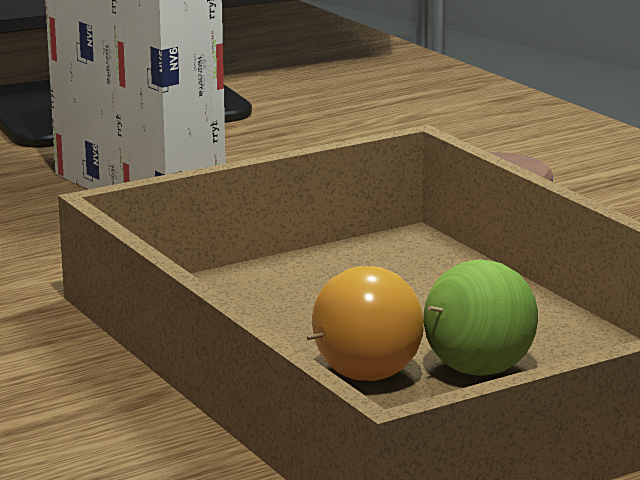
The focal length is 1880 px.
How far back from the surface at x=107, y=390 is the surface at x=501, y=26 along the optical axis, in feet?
Roughly 12.0 feet.

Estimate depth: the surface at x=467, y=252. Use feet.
Roughly 4.5 feet.

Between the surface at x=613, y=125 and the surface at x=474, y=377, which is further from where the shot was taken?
The surface at x=613, y=125.

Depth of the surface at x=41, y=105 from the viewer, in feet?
Roughly 5.5 feet.

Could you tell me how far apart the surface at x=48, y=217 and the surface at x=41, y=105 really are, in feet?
Roughly 0.9 feet.

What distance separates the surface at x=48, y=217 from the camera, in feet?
Roughly 4.7 feet.

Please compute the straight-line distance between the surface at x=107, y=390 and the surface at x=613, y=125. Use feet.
Roughly 2.2 feet.

